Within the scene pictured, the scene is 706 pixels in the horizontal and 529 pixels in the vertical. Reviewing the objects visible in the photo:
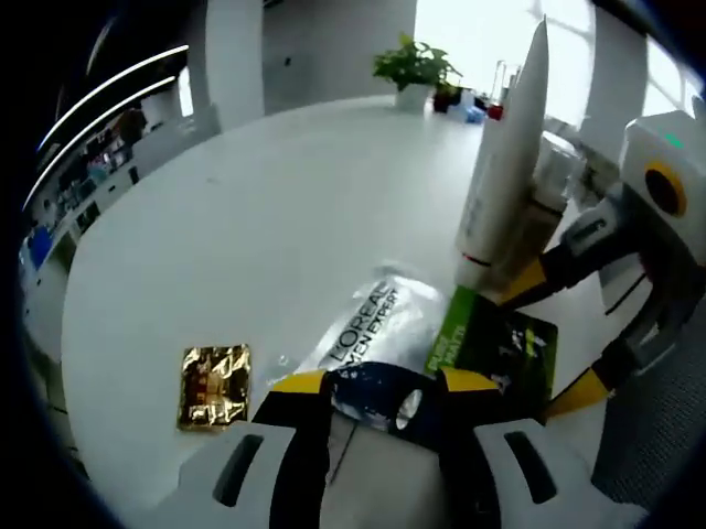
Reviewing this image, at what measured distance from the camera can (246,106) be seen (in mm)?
1750

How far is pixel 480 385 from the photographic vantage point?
0.082m

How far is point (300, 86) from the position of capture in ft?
6.133

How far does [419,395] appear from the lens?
0.382ft

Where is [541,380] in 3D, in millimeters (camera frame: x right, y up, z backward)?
(112, -74, -116)

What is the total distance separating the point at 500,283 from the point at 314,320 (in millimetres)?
138

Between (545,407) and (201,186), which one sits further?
(201,186)

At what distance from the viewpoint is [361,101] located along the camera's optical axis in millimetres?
989

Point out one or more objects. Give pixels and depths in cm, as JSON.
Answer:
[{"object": "white table", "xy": [276, 187], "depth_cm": 28.1}]

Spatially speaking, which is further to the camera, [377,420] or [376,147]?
[376,147]

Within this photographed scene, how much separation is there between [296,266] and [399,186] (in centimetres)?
16.9

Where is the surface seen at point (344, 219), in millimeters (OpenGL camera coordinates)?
(-30, 51, -228)

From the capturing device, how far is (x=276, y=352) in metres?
0.134

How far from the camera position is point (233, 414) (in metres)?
0.101

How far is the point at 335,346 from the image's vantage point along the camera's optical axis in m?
0.138

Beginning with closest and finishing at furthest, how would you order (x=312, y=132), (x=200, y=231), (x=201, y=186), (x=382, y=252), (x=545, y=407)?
(x=545, y=407), (x=382, y=252), (x=200, y=231), (x=201, y=186), (x=312, y=132)

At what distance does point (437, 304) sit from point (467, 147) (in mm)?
443

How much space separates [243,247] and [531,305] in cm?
26.4
